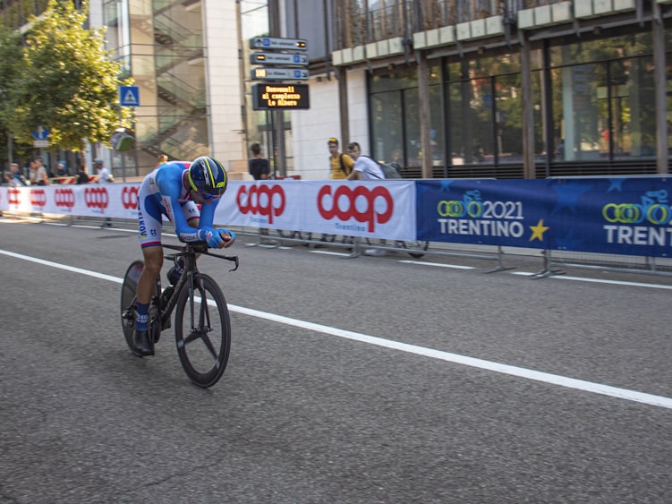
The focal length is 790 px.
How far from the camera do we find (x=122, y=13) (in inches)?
1589

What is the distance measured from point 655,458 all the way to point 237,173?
3474 centimetres

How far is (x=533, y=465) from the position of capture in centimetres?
394

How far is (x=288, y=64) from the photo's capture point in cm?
1945

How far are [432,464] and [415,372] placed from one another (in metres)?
1.73

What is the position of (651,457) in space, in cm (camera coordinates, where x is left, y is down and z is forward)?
(-161, 104, 397)

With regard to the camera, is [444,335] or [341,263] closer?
[444,335]

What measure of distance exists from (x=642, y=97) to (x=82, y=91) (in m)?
23.6

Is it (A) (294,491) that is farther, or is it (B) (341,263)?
(B) (341,263)

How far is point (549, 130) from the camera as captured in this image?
795 inches

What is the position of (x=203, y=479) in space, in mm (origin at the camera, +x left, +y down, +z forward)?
(661, 1136, 3971)

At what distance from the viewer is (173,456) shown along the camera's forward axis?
432 cm

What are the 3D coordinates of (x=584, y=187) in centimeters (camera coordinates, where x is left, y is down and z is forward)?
(-313, -81, 983)

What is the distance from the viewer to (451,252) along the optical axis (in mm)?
12027

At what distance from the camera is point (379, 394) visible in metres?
5.24

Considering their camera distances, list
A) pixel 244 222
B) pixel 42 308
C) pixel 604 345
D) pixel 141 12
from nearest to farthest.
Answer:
pixel 604 345 < pixel 42 308 < pixel 244 222 < pixel 141 12

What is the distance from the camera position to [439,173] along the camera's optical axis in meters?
23.6

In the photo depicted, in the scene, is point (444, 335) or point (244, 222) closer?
point (444, 335)

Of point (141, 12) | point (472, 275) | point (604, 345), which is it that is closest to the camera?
point (604, 345)

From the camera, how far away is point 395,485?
3.78 metres

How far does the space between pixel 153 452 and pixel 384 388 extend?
1.67 m

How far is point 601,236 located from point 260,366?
5337mm

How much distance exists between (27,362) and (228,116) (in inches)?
1491
